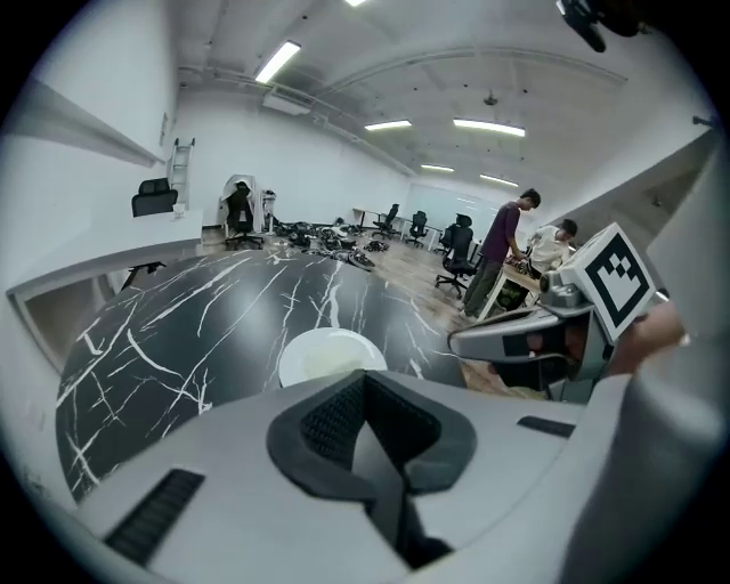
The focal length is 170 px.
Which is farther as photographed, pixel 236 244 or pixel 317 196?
pixel 317 196

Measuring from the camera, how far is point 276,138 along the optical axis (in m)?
2.909

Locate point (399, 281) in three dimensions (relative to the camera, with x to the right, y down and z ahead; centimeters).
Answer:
(54.3, -6.5, 255.3)

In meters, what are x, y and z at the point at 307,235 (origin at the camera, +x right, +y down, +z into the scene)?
(-1.160, -1.030, 3.373)

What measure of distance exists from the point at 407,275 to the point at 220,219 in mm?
4005

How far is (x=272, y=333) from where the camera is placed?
0.268m

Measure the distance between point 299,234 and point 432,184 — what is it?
5.021 m

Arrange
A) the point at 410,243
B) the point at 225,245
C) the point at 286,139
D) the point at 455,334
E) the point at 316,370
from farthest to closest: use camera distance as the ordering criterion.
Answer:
the point at 410,243 → the point at 286,139 → the point at 225,245 → the point at 316,370 → the point at 455,334

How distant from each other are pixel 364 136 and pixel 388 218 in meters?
2.510

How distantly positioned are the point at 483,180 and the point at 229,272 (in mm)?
6844

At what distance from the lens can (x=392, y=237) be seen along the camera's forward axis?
546.8 cm

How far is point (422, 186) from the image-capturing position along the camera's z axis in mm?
5549

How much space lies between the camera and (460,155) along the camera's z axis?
4.613m

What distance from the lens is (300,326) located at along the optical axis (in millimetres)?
301

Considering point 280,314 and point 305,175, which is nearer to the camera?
point 280,314

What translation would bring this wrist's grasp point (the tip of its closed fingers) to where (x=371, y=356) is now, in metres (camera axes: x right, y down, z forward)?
(0.004, 0.061, 0.155)

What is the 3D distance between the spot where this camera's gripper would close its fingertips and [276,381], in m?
0.169

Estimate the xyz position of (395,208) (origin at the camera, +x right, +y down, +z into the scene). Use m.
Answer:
(0.917, -2.257, 4.720)

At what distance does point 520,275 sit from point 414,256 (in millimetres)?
2716

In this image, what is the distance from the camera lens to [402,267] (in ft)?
10.225

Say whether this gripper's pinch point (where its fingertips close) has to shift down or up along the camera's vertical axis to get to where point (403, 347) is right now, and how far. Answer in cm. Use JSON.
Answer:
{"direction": "down", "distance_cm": 6.5}

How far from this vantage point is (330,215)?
4743 millimetres

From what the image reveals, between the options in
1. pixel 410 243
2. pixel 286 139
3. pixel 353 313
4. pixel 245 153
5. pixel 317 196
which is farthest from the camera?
pixel 410 243

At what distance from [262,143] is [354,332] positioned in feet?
15.090

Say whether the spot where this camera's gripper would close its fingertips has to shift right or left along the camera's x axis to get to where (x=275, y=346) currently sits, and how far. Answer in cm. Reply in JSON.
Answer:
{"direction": "left", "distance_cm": 14.9}

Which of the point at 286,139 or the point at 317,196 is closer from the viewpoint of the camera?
the point at 286,139

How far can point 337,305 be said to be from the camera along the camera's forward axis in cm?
39.0
